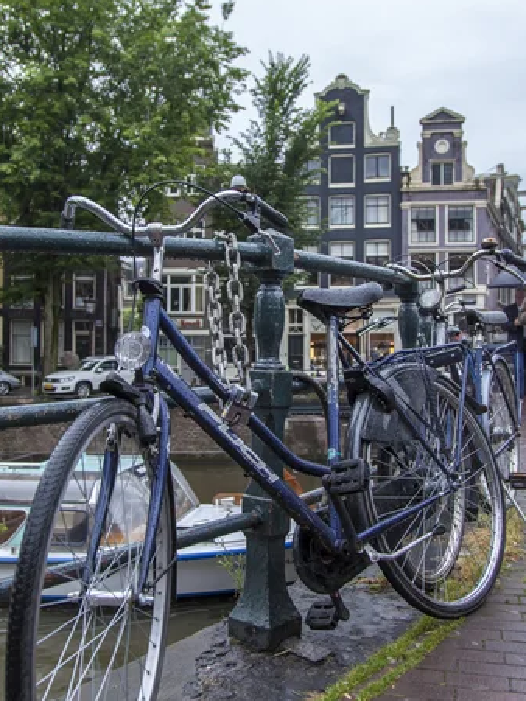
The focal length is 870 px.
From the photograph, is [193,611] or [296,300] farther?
[193,611]

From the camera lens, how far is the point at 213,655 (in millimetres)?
2806

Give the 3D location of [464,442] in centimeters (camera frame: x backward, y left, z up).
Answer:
(-348, -81, -37)

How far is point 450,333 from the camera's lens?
4.59m

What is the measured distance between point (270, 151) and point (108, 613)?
82.4 feet

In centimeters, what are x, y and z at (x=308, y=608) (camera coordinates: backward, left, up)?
(-308, -17, -93)

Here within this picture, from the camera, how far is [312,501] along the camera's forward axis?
127 inches

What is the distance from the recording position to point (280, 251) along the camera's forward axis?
294 centimetres

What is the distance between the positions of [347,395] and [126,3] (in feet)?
70.5

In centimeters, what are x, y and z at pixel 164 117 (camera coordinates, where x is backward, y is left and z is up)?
(-2227, 250, 589)

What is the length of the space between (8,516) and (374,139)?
41.0 meters

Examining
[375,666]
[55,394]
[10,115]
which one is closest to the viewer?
[375,666]

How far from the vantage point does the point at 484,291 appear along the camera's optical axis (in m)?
46.3

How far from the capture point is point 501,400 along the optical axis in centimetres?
515

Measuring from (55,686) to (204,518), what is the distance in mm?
6527

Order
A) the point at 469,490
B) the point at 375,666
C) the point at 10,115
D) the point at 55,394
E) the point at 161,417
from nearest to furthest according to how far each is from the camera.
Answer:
the point at 161,417
the point at 375,666
the point at 469,490
the point at 10,115
the point at 55,394

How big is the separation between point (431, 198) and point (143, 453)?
45806 millimetres

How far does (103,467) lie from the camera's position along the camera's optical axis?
6.19 ft

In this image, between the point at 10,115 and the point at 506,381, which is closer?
the point at 506,381

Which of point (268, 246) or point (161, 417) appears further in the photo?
point (268, 246)

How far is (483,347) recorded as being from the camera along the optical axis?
4821 mm

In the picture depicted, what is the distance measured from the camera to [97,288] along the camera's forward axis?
43508 millimetres

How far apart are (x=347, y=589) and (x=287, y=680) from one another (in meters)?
0.97
